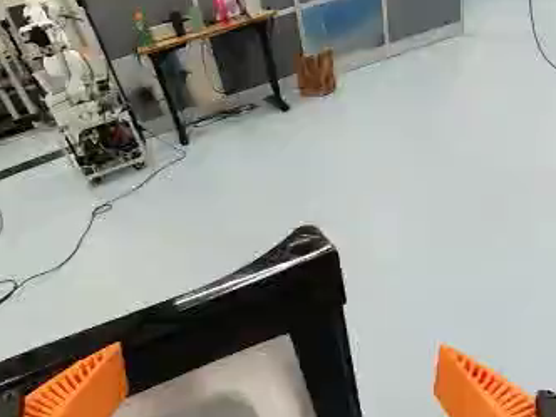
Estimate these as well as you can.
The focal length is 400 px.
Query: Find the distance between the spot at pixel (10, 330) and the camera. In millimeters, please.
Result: approximately 1628 mm
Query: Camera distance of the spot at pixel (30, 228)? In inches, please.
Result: approximately 100.3 in
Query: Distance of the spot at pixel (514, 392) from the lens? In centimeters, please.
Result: approximately 13.5 cm
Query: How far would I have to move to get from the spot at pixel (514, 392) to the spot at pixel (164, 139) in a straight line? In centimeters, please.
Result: approximately 366.3 cm
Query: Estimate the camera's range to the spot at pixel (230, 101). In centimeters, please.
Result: approximately 384.1 cm
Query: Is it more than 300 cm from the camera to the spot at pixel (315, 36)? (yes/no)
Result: yes
